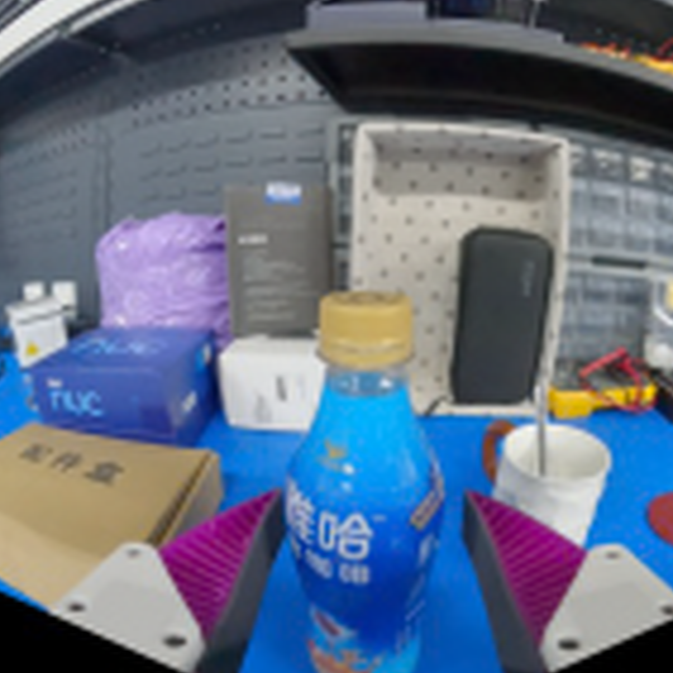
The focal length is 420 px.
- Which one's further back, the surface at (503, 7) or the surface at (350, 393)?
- The surface at (503, 7).
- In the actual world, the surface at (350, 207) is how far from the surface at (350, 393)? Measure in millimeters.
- 494 mm.
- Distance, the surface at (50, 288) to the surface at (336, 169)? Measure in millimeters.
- 832 mm.
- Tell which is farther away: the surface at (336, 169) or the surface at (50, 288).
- The surface at (50, 288).
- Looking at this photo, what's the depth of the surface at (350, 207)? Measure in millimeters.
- 576 mm.
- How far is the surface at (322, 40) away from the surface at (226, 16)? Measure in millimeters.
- 449 mm.
